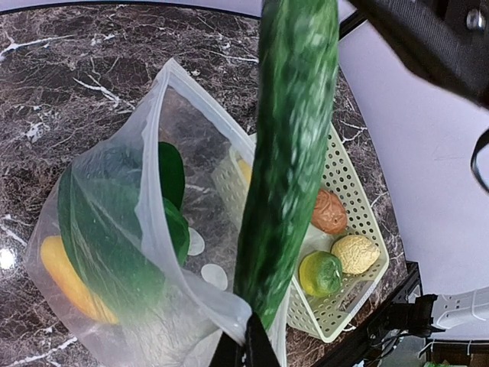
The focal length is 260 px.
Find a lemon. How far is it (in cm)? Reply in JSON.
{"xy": [319, 269], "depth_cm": 35.7}
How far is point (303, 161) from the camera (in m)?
0.080
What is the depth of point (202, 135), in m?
0.373
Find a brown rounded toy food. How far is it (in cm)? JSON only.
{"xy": [330, 219], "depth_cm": 39.5}
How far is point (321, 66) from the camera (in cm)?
7.0
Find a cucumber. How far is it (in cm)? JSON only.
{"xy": [298, 47], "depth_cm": 6.8}
